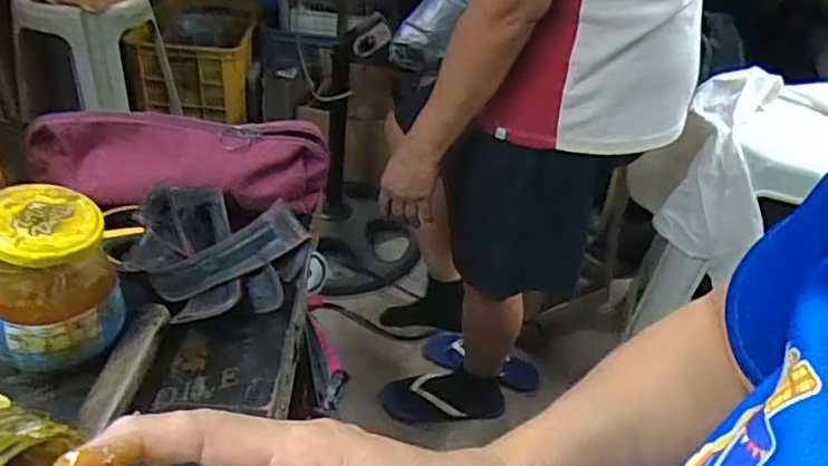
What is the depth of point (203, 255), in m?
0.439
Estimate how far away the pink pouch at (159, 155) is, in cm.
52.2
